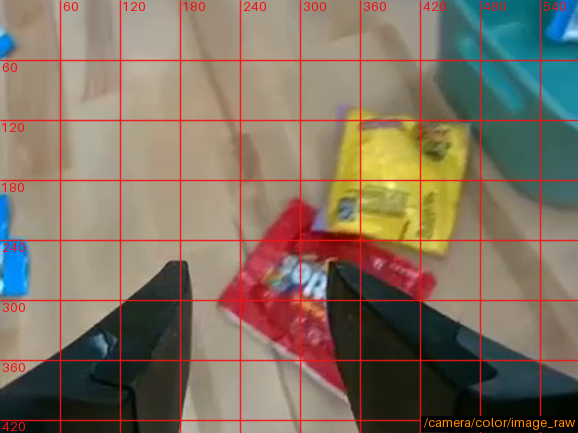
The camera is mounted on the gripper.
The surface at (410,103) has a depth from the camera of 30 cm.
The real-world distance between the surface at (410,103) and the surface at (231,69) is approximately 11 cm.
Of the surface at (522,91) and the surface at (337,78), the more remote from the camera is the surface at (337,78).
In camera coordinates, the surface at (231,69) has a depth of 32 cm.
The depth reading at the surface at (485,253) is 26 cm.
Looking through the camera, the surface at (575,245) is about 26 cm away.
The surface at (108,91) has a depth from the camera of 33 cm.
